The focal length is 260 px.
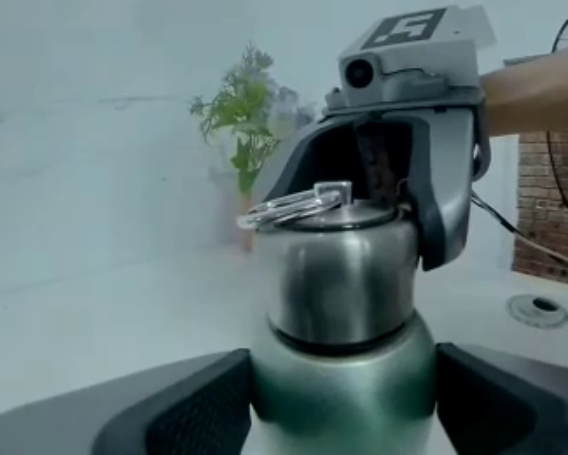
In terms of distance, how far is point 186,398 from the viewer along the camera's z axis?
0.189ft

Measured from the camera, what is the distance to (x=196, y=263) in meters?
0.46

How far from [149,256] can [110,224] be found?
0.09m

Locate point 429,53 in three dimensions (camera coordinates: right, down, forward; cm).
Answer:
(8.0, -10.2, 12.1)

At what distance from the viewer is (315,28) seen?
569 millimetres

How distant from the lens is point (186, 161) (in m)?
0.49

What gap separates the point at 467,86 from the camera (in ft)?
0.40

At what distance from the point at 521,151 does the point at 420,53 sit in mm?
1421

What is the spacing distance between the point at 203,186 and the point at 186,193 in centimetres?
3.6

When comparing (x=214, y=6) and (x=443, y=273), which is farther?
(x=214, y=6)

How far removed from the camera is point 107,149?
1.395ft

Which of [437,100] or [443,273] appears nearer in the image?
[437,100]

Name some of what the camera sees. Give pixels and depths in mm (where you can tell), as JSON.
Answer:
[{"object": "steel lid", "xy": [336, 275]}, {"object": "green bottle", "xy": [341, 424], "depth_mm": 63}]

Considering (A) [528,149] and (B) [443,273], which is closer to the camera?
(B) [443,273]

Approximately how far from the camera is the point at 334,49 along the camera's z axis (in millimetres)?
605

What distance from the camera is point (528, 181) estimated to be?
98.4 centimetres

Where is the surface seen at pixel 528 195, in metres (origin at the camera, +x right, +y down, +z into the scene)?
(1.253, -0.168, 1.003)
